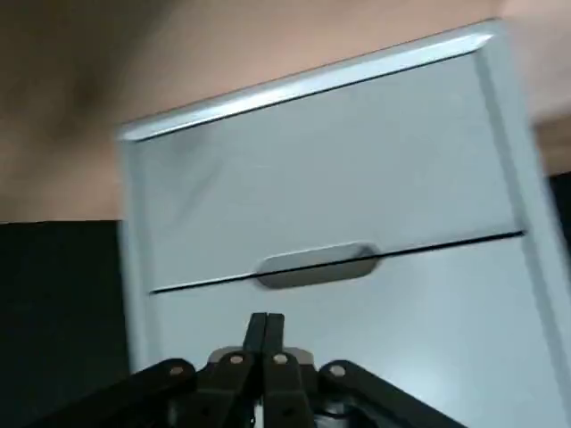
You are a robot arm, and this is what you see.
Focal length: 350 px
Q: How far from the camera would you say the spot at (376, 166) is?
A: 28cm
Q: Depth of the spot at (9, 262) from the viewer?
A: 68cm
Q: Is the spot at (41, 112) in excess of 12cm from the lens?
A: Yes
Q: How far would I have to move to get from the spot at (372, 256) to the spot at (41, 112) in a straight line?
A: 31cm
